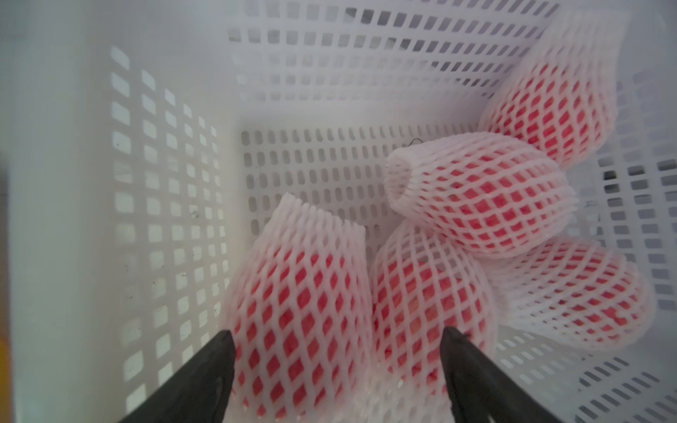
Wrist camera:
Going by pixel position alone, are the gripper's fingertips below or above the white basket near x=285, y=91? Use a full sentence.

In the image, the gripper's fingertips are below the white basket near x=285, y=91.

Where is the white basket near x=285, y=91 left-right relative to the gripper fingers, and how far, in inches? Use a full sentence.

I need to move sideways to line up with the white basket near x=285, y=91, and the move is 1.5 inches left.

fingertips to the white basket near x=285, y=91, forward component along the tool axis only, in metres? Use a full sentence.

The white basket near x=285, y=91 lies ahead of the gripper tips, along the gripper axis, by 0.129 metres.

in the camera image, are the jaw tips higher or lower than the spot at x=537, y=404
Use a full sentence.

In the camera image, the jaw tips appear higher than the spot at x=537, y=404.

